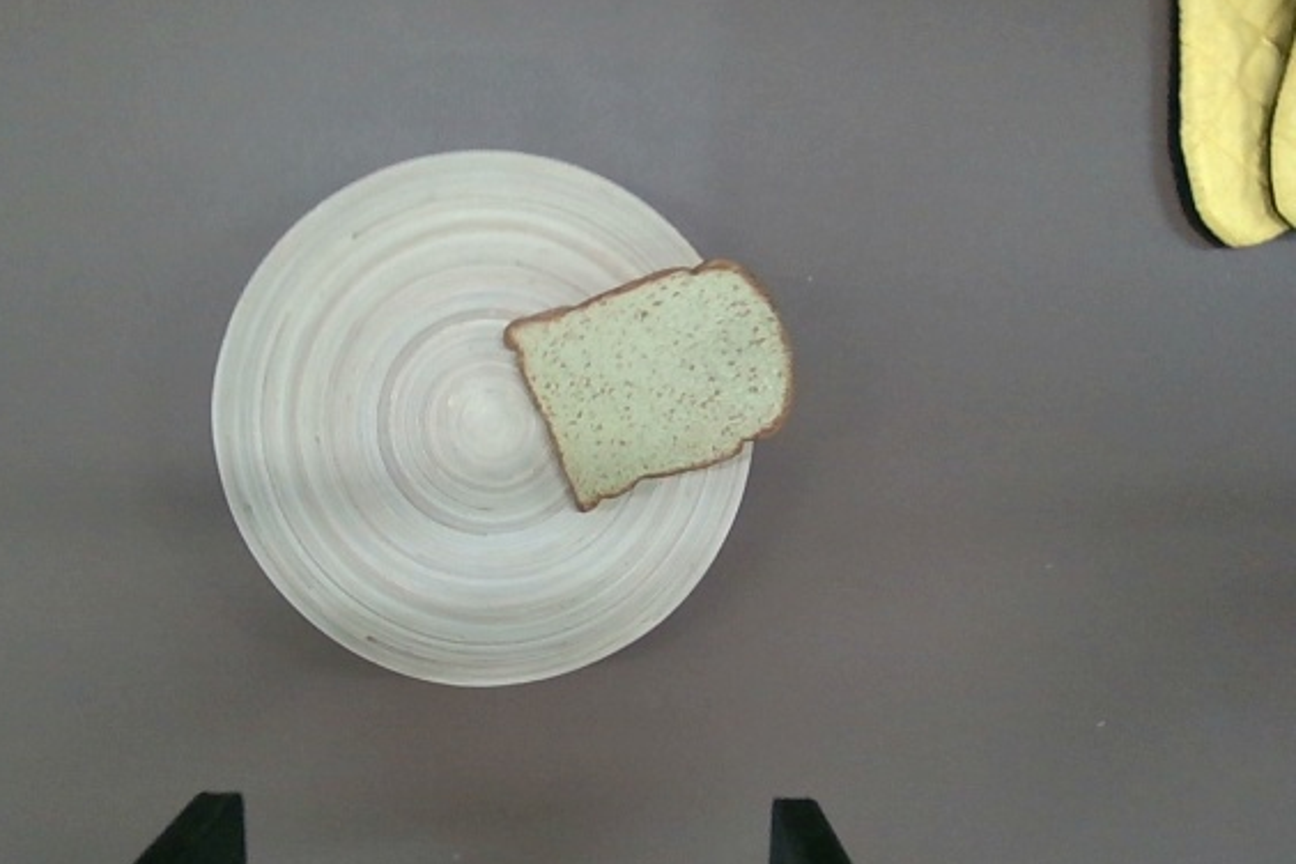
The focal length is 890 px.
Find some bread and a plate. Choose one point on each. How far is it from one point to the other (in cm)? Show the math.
Bread: at (660, 375), depth ≈ 48.9 cm
Plate: at (394, 486), depth ≈ 52.2 cm
Offset across the image ≈ 16.4 cm
Depth offset = 52.2 − 48.9 = 3.3 cm
Total distance = √(offset across the image² + depth offset²) = √(16.4² + 3.3²) = 16.7 cm
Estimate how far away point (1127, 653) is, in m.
0.604
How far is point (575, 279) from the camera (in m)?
0.500
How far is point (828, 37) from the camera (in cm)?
50.5
